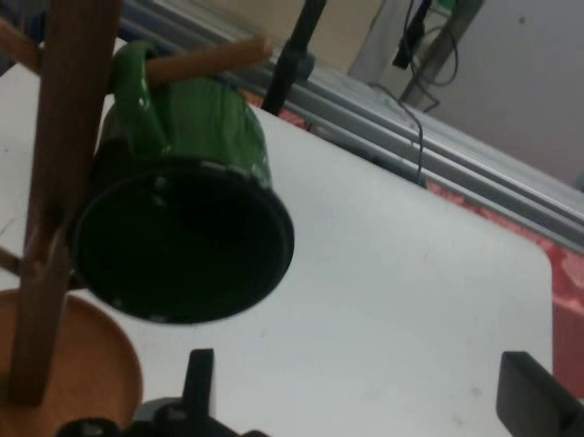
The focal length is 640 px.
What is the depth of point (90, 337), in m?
0.480
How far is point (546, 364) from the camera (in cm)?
63.3
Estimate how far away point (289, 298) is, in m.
0.581
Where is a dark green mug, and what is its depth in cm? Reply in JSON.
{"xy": [181, 236], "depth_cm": 31.0}
